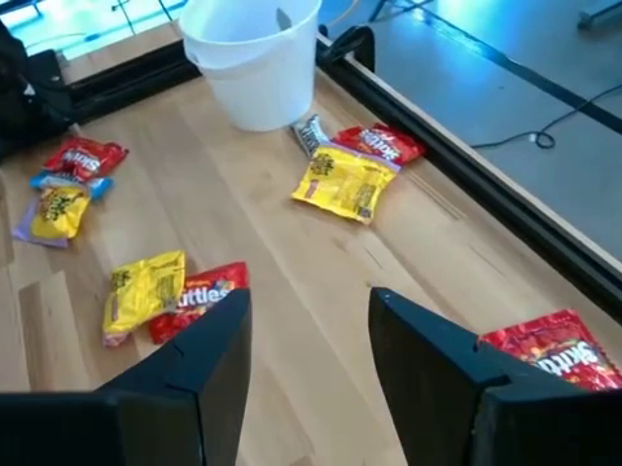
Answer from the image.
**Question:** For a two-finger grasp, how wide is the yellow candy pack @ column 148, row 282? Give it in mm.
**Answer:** Around 79 mm across.

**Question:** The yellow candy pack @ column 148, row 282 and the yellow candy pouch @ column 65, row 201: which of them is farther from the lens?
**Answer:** The yellow candy pouch, by depth.

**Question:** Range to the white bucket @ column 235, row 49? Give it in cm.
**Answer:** The depth is 38.8 cm.

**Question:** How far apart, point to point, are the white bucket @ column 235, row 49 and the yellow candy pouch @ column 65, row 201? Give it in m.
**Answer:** Best guess: 0.225 m.

